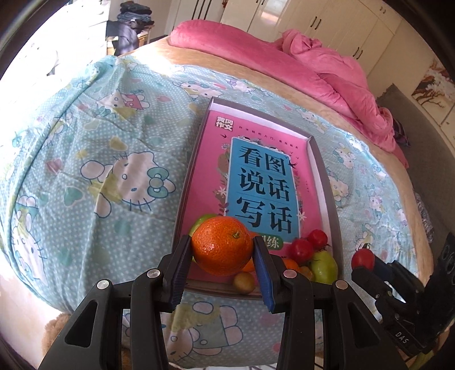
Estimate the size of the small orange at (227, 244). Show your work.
Physical span: about 3.7 cm
Edge pixels: (192, 250), (252, 241)
Span in pixels = sqrt((252 - 192)^2 + (250 - 241)^2) = 61 px
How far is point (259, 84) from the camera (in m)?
0.460
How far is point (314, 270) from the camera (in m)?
0.182
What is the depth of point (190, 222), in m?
0.192
